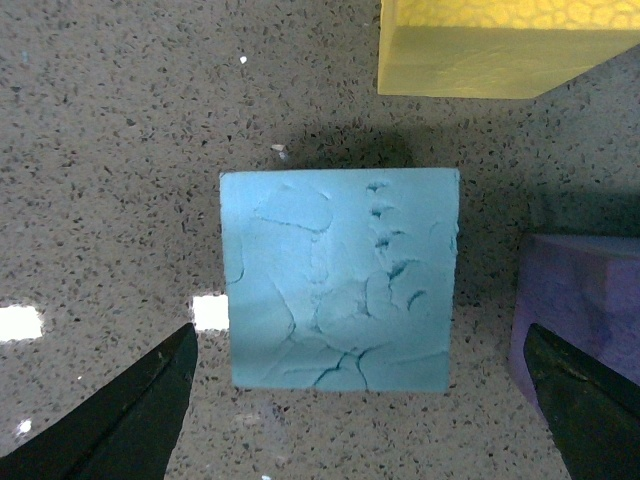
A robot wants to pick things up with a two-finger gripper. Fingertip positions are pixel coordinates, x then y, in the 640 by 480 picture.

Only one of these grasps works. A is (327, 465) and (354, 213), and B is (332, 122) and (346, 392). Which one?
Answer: B

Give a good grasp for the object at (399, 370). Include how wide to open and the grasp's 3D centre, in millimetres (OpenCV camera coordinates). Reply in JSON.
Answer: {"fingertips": [[218, 263], [466, 265]], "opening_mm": 79, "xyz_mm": [6, 6, 128]}

